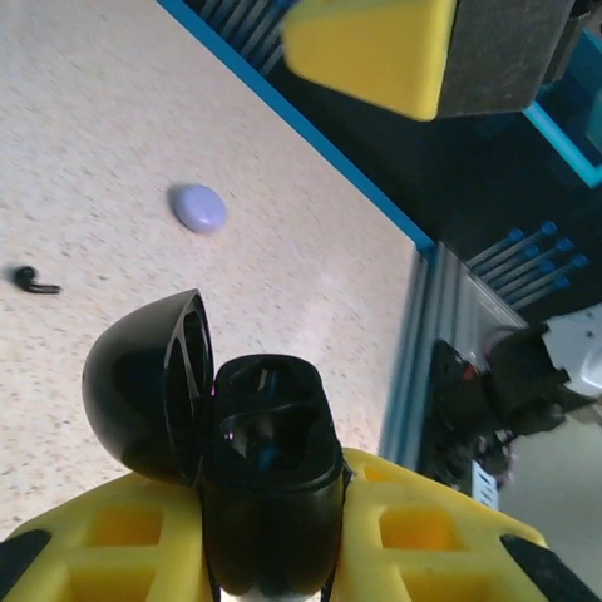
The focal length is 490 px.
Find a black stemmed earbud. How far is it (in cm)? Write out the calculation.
Position in the image: (24, 276)
Edge pixels: (15, 269), (48, 294)
Span in pixels = √((48 - 15)² + (294 - 269)²) = 41 px
Physical span ≈ 2.6 cm
Depth = focal length · physical span / span in pixels = 490 · 2.6 / 41 = 31.1 cm
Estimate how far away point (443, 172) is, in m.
0.698
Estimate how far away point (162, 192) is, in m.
0.452
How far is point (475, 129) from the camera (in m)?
0.649
